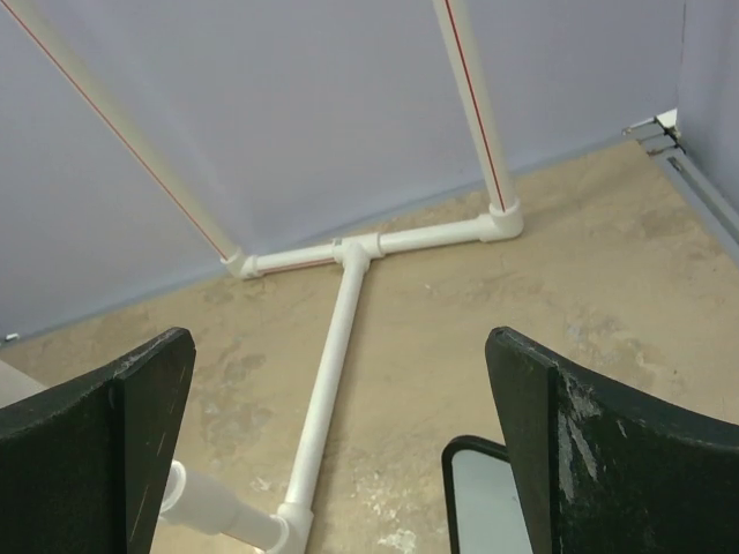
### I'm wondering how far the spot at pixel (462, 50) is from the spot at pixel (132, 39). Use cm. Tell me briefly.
~38.7 centimeters

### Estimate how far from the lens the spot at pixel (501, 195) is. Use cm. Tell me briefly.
The camera is 54.8 centimeters from the spot at pixel (501, 195).

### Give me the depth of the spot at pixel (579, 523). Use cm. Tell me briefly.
The spot at pixel (579, 523) sits about 9.3 centimeters away.

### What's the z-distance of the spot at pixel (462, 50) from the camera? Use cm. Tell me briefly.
Around 42.8 centimeters.

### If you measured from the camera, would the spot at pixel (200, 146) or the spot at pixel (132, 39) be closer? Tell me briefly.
The closer one is the spot at pixel (132, 39).

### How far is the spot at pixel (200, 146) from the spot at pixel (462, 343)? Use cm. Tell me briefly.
It's about 42.9 centimeters.

